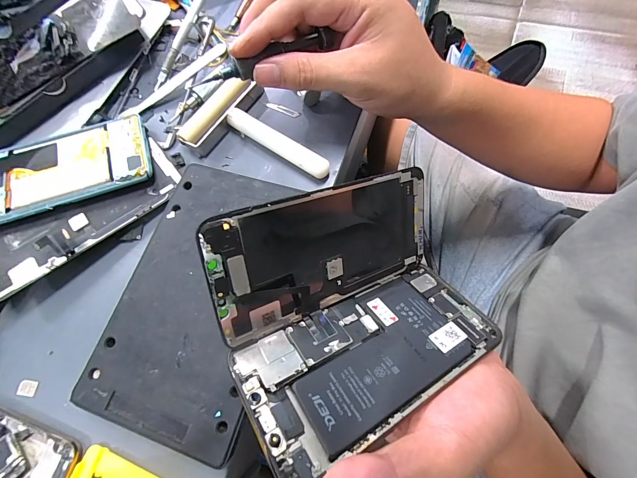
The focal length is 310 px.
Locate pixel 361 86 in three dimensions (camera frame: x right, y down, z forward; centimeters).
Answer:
(2.9, -10.2, 20.8)

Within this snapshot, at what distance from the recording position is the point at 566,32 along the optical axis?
1.15 metres

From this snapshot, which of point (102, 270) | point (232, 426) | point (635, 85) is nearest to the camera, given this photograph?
point (232, 426)

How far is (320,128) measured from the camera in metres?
0.26

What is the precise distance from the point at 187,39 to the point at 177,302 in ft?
0.87

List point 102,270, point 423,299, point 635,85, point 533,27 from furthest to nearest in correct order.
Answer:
point 533,27 → point 635,85 → point 102,270 → point 423,299

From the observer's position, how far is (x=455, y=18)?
4.054 ft

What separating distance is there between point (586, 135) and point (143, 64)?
0.43m

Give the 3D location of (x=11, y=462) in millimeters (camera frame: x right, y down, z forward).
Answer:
(-191, 139, 192)

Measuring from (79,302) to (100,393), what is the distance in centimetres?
7.5

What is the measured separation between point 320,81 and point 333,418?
0.20 meters

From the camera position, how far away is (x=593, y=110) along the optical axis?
302 millimetres

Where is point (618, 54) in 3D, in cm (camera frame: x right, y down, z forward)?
(105.2, -64.8, 108.8)

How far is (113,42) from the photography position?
273mm

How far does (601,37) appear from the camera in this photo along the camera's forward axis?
1125mm

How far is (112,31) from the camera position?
0.892ft

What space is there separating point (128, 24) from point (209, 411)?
0.32 m

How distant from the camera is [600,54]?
1.10 m

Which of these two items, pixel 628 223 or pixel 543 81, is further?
pixel 543 81

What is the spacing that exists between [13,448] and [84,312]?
0.09 m

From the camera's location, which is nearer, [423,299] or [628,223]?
[423,299]

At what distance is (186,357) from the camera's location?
19.5 cm

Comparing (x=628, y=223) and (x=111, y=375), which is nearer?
(x=111, y=375)
